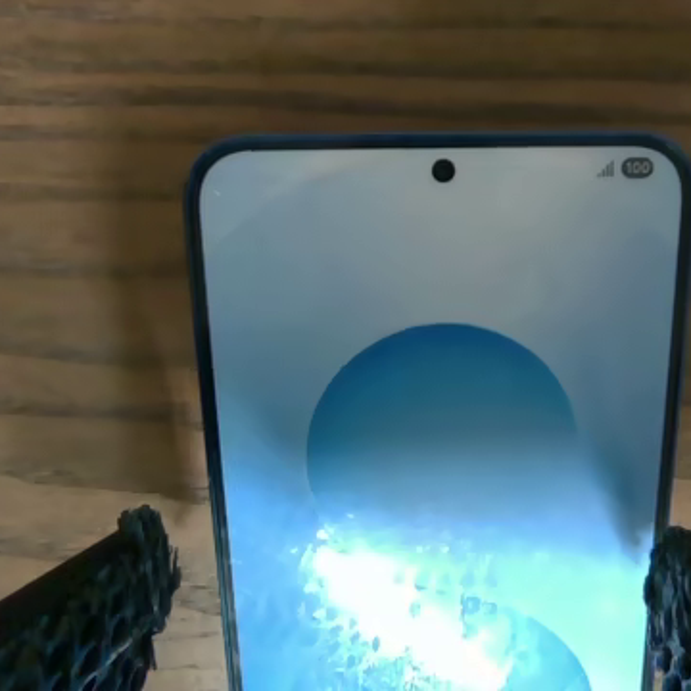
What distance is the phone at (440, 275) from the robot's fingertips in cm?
4.5

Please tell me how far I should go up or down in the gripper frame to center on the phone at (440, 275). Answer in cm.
4.0 up

